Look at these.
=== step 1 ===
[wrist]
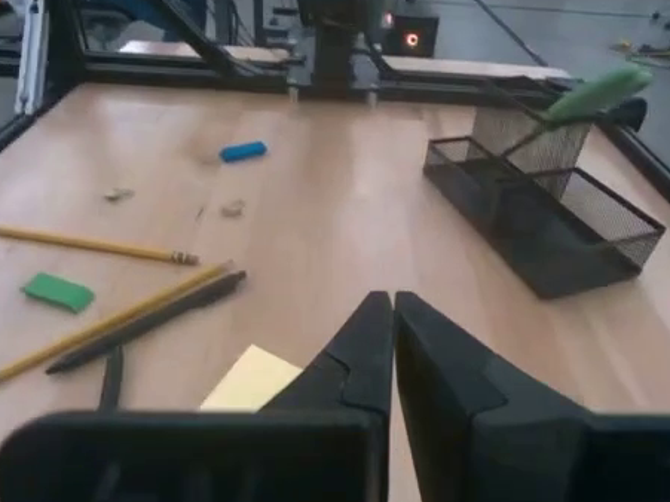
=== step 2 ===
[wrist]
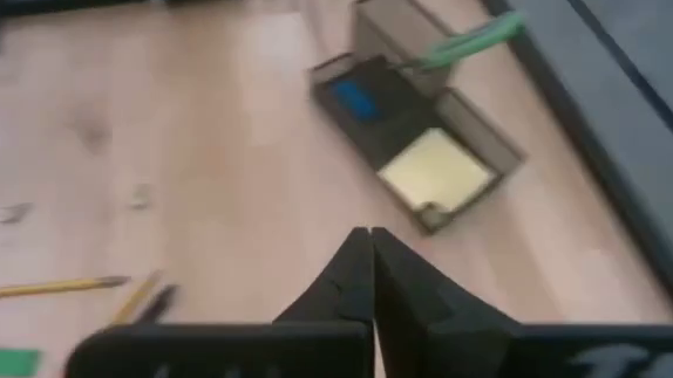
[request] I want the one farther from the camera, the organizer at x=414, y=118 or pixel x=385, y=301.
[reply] organizer at x=414, y=118
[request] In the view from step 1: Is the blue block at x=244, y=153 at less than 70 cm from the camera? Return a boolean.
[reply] True
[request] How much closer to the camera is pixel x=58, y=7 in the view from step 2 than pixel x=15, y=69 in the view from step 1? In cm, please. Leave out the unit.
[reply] 18.0
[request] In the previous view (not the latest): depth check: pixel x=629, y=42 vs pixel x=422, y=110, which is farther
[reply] pixel x=629, y=42
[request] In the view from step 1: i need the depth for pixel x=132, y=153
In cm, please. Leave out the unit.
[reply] 52.0
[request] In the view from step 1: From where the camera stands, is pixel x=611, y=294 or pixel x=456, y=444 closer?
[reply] pixel x=456, y=444
